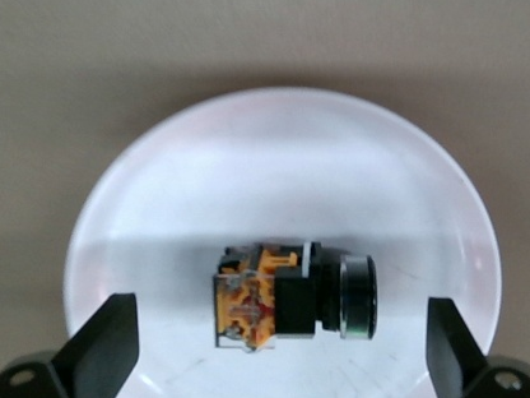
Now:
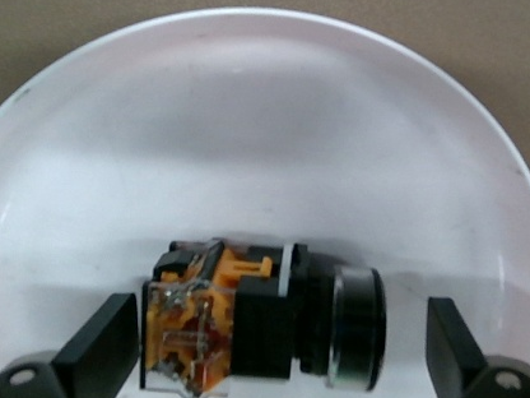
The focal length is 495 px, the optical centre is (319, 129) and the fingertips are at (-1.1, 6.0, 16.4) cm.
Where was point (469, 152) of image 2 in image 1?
[427, 166]
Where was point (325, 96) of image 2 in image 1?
[324, 139]
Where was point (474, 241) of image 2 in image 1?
[438, 228]
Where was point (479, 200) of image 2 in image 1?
[438, 199]
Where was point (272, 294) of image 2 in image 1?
[298, 277]
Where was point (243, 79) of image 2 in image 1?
[266, 133]
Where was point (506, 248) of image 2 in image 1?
[462, 232]
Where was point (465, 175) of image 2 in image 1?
[426, 182]
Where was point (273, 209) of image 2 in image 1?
[294, 218]
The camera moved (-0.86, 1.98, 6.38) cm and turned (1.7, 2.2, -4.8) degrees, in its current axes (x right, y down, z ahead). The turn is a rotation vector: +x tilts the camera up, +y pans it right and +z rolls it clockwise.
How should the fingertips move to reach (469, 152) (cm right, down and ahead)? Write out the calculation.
Same point in image 1: (427, 166)
Lens distortion: small
Without the rotation = (427, 166) rotated by (-1.7, -2.2, 4.8) degrees = (403, 189)
Shift in x = 403 - 469 = -66 px
Pixels from centre = 403 - 319 = 84 px
Depth = (focal length × move right - pixels from centre × move ahead) / shift = (495 × (-0.86) - 84 × 6.38) / (-66) = (-425.7 - 535.92) / (-66) = -961.62 / (-66) = 14.6 cm
Right of the camera = (x - centre x) × depth / focal length = (469 - 319) × 14.6 / 495 = 4.4 cm
Down from the camera = (y - centre y) × depth / focal length = (152 - 129) × 14.6 / 495 = 0.7 cm
From the fingertips = (right, down, depth) - fingertips = (4.4, 0.7, 14.6) - (-1.1, 6.0, 16.4) = (5.5, -5.3, -1.8) cm
Between the fingers? no
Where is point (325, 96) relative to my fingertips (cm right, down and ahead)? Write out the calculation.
Same point in image 1: (324, 139)
Lens distortion: small
Without the rotation = (324, 139) rotated by (-1.7, -2.2, 4.8) degrees = (304, 153)
Shift in y = 153 - 96 = 57 px
Pixels from centre = 153 - 129 = 24 px
Depth = (focal length × move down - pixels from centre × move ahead) / shift = (495 × 1.98 - 24 × 6.38) / 57 = (980.1 - 153.12) / 57 = 826.98 / 57 = 14.5 cm
Right of the camera = (x - centre x) × depth / focal length = (325 - 319) × 14.5 / 495 = 0.2 cm
Down from the camera = (y - centre y) × depth / focal length = (96 - 129) × 14.5 / 495 = -1.0 cm
From the fingertips = (right, down, depth) - fingertips = (0.2, -1.0, 14.5) - (-1.1, 6.0, 16.4) = (1.3, -7.0, -1.9) cm
Between the fingers? no
